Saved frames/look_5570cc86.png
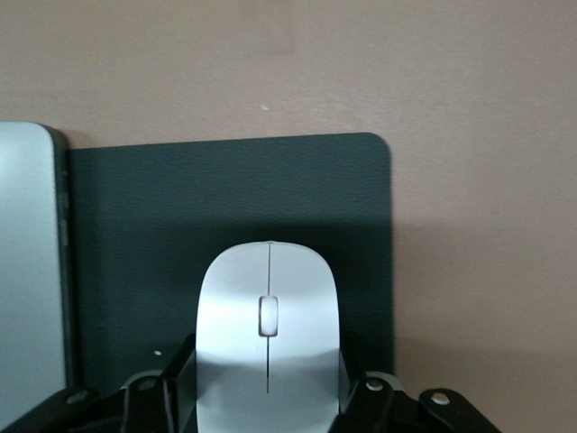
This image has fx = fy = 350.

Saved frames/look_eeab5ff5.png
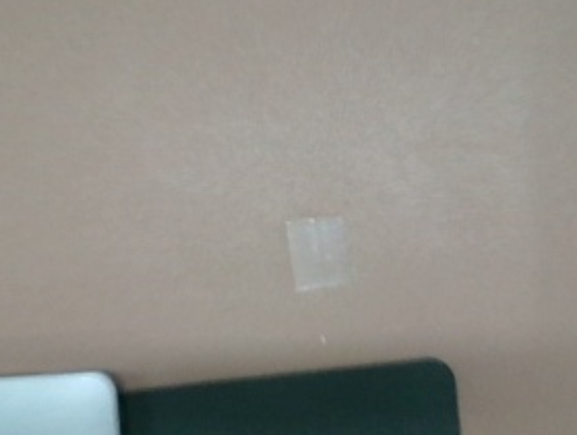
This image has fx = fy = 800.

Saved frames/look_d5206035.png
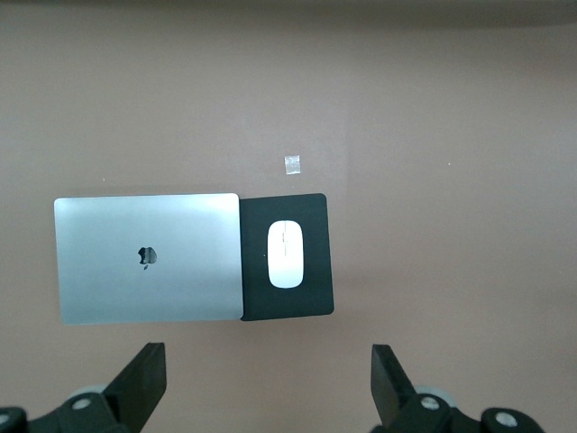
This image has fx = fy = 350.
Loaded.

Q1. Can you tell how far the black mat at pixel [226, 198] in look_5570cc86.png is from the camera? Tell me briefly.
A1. Maybe 15.6cm.

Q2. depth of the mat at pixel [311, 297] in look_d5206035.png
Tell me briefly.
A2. About 59.2cm from the camera.

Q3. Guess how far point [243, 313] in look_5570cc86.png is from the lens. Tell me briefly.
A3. It's 12.9cm away.

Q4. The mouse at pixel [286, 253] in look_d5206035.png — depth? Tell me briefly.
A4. Looks like 58.6cm.

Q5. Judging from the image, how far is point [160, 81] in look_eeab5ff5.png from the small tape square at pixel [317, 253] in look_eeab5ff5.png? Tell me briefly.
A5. Around 10.0cm.

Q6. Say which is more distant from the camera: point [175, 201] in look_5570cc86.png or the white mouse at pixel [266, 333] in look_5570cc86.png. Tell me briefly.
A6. Point [175, 201] in look_5570cc86.png is deeper.

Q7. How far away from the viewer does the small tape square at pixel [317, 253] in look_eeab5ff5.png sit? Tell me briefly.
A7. The camera is 34.6cm from the small tape square at pixel [317, 253] in look_eeab5ff5.png.

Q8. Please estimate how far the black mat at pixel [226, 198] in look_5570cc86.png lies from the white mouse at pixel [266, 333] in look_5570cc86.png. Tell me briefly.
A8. Straight line: 6.2cm.

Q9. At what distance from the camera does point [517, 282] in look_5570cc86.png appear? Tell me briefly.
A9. Depth: 15.5cm.

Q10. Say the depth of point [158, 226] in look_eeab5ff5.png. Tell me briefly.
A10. Maybe 34.8cm.

